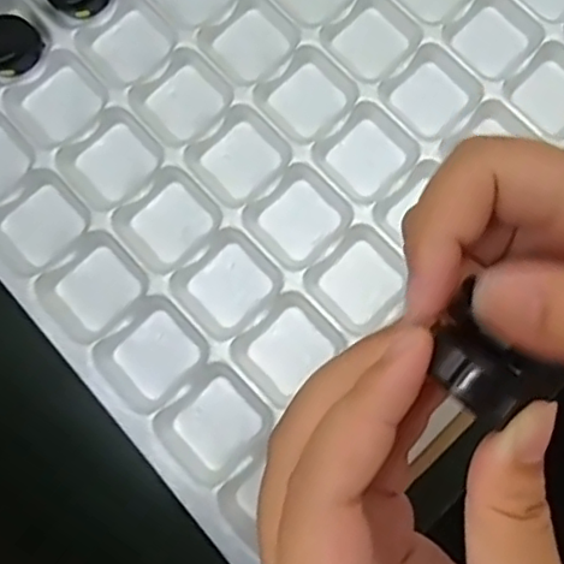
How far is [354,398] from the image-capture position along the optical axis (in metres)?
0.168

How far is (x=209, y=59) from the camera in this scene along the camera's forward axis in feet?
1.154

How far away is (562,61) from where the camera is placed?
32.9 cm

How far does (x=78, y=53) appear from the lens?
36.0cm

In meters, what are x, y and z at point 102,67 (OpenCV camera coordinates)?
(-0.090, -0.109, 0.364)

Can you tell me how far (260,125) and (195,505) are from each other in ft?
0.569

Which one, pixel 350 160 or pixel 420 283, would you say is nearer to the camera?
pixel 420 283

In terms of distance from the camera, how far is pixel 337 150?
0.344 metres

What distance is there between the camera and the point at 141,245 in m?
0.352

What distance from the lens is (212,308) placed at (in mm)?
344

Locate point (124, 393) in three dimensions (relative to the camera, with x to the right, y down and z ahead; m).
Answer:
(-0.068, 0.048, 0.339)

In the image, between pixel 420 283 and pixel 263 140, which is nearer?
pixel 420 283

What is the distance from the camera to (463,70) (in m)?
0.334

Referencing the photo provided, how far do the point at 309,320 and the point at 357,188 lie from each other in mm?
67

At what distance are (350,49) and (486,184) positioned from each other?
0.210m

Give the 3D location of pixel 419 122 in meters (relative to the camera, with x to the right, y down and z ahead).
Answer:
(0.069, -0.081, 0.345)

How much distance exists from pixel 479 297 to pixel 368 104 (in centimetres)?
19.6

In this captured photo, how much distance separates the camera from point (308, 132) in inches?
13.68

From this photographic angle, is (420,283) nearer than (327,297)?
Yes

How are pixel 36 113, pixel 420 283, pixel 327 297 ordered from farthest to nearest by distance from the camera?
pixel 36 113, pixel 327 297, pixel 420 283

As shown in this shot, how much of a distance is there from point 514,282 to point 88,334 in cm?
23.5

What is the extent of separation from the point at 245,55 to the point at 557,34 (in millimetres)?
158

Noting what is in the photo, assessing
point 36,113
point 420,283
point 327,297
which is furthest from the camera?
point 36,113
